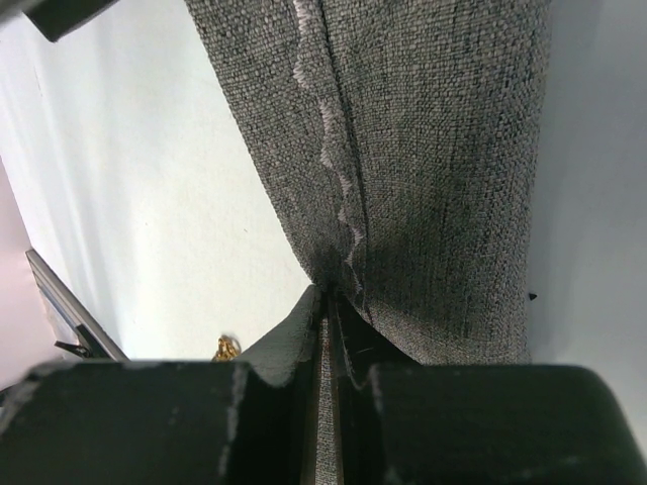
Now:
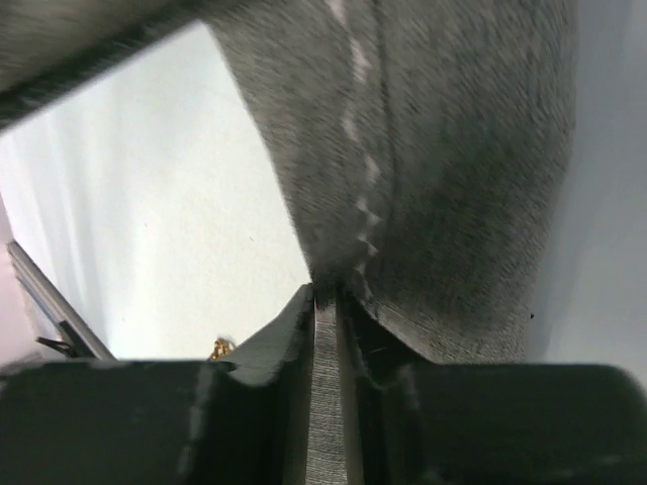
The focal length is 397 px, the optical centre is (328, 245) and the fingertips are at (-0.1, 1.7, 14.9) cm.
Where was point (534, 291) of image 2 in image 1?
[526, 273]
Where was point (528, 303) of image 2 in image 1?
[519, 284]
